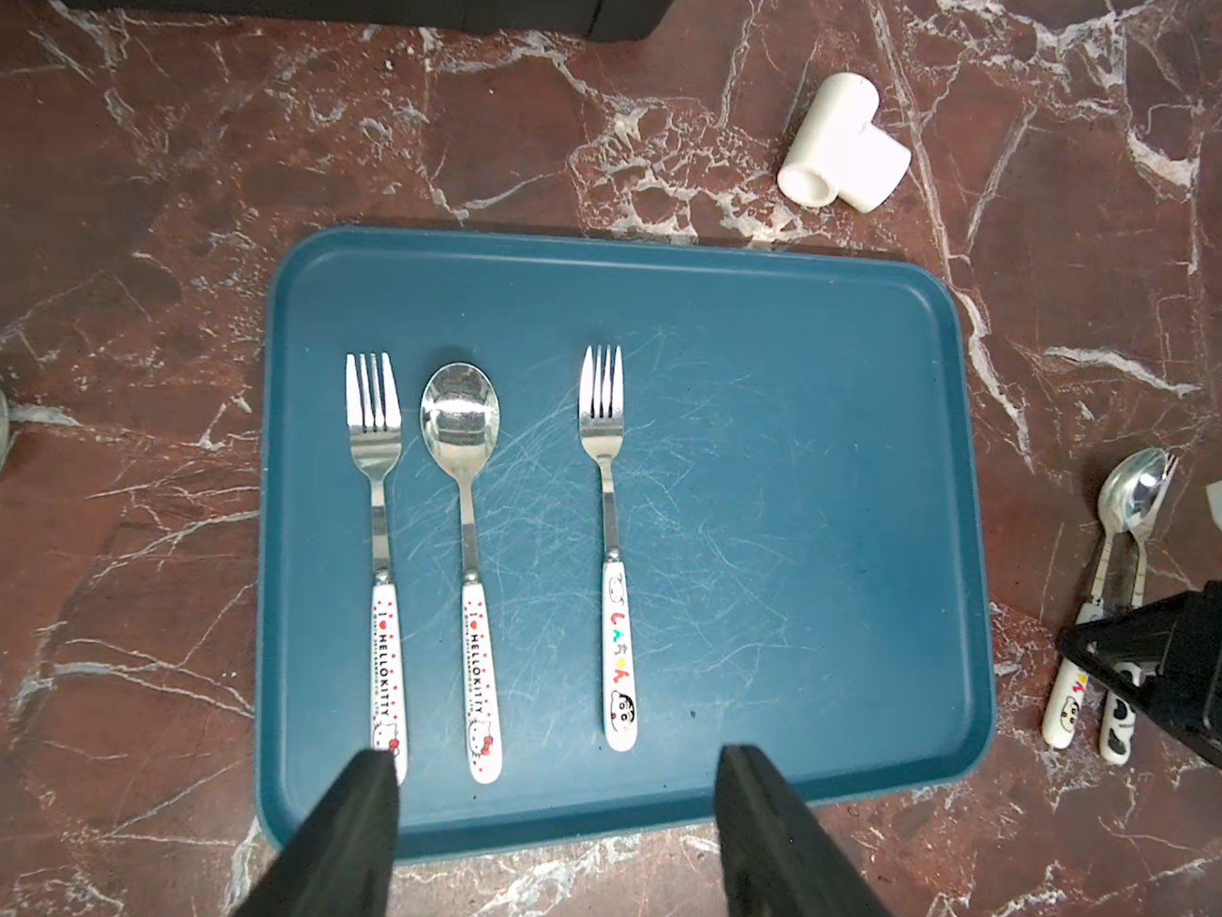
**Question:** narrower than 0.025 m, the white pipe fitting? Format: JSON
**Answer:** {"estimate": false}

